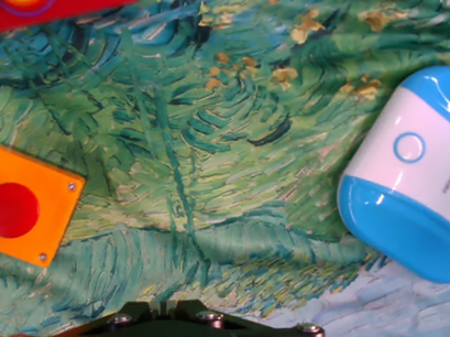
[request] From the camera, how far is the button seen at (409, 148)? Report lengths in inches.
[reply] 16.7 inches
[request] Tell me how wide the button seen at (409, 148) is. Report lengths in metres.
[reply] 0.025 metres
